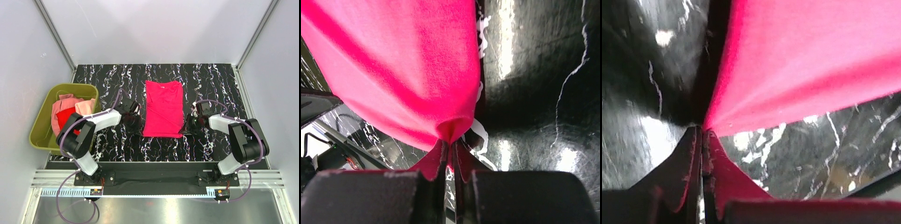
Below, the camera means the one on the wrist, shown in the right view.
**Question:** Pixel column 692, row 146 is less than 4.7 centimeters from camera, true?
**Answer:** no

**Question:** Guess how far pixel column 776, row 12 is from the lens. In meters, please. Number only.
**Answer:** 0.129

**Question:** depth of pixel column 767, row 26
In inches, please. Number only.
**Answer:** 5.2

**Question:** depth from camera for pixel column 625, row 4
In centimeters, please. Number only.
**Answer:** 10.1

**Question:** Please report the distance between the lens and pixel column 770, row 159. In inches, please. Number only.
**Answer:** 8.1

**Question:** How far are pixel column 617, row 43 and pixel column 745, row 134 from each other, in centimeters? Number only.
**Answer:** 8.8

